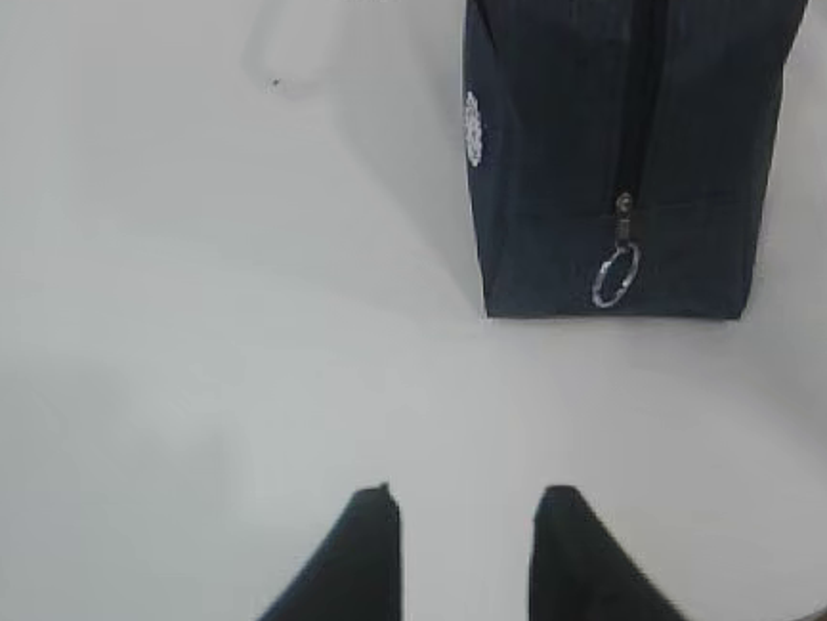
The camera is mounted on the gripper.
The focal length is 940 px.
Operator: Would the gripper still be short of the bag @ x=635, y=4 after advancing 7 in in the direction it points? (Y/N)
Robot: Y
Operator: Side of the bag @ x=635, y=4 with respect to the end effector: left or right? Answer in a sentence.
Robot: To grasp the bag @ x=635, y=4, the jaws have to slide right.
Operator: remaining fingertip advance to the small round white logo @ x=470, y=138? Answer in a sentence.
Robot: Along the gripper's pointing direction, the small round white logo @ x=470, y=138 lies ahead of the fingertips by 37.3 cm.
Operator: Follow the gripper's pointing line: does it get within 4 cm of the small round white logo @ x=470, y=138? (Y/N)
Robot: Y
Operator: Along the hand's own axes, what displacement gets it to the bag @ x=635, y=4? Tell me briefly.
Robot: Go 6.4 cm right, 5.5 cm up and 25.8 cm forward.
